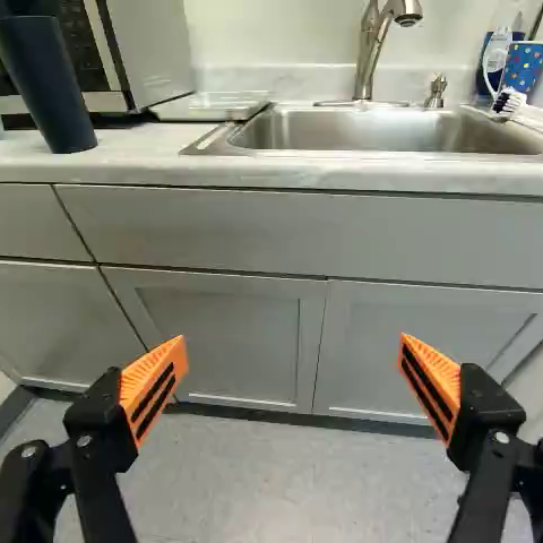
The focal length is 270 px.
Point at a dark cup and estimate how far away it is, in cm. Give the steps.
Location: (45, 84)
Edge pixels: (19, 91), (73, 72)
Apparent span = √((73 − 19)² + (91 − 72)²) = 57 px
Physical span ≈ 7.5 cm
Depth = focal length × physical span / apparent span = 270 × 7.5 / 57 = 35.5 cm
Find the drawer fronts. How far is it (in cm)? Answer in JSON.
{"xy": [325, 236], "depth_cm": 38.8}
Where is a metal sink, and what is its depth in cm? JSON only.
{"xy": [380, 135], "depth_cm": 66.5}
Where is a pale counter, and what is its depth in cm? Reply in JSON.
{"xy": [134, 165], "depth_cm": 36.1}
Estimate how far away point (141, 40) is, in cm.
48.1
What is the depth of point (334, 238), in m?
0.39
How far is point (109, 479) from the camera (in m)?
0.09
